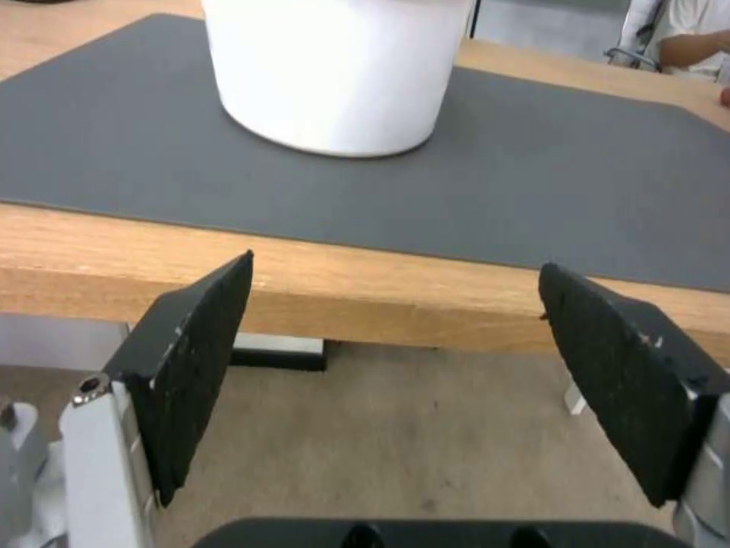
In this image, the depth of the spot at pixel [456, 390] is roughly 116.3 centimetres.
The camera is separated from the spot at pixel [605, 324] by 9.6 centimetres.
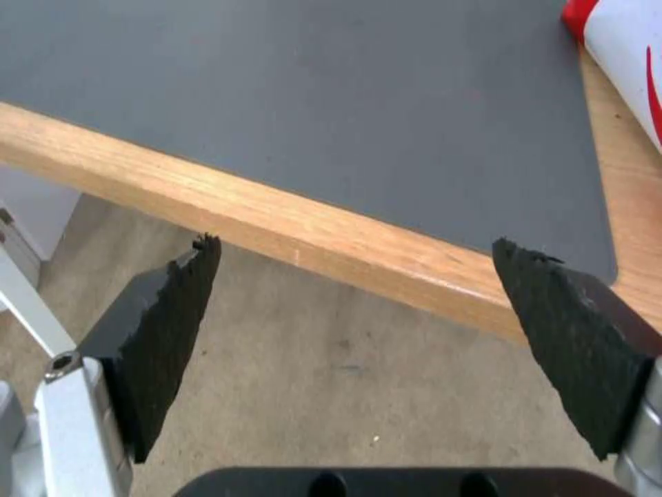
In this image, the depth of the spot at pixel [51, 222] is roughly 113.4 centimetres.
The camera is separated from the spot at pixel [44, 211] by 111.0 centimetres.
